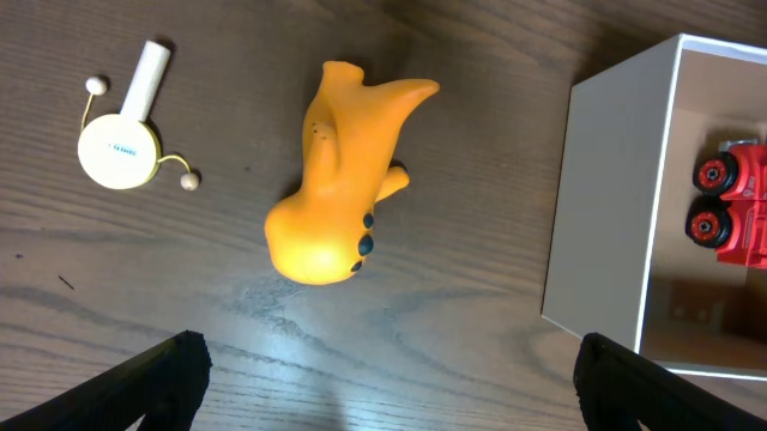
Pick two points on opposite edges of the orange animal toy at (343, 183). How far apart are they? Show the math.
Physical size ≈ 13.0 cm
Edges: (306, 283), (380, 85)
Apparent size = sqrt((380 - 306)^2 + (283 - 85)^2) = 211 px
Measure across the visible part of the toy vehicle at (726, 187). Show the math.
Physical size ≈ 9.4 cm
Edges: (726, 143), (726, 262)
Apparent size = 262 - 143 = 119 px
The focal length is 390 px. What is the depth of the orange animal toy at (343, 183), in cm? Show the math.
Distance = focal length * physical size / apparent size = 390 * 13.0 / 211 = 24.0 cm
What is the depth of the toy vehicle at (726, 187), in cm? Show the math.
Distance = focal length * physical size / apparent size = 390 * 9.4 / 119 = 30.8 cm
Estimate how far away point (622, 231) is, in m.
0.228
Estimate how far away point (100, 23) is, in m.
0.264
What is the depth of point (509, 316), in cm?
31.2
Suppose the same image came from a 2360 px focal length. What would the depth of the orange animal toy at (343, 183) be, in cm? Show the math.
Distance = focal length * physical size / apparent size = 2360 * 13.0 / 211 = 145.4 cm
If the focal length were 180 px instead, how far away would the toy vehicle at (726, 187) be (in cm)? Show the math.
Distance = focal length * physical size / apparent size = 180 * 9.4 / 119 = 14.2 cm
